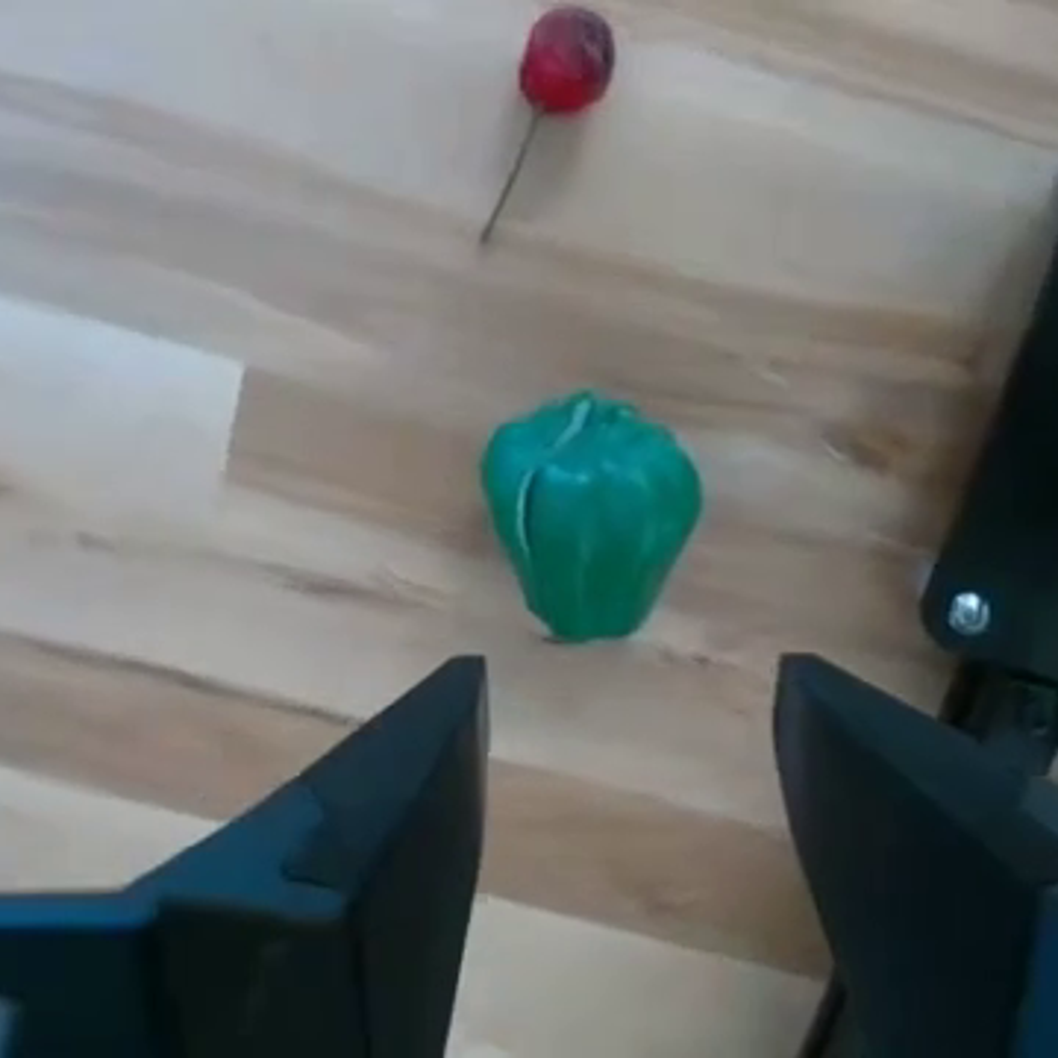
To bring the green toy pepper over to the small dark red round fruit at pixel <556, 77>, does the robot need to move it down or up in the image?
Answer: up
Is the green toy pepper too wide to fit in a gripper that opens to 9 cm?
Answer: no
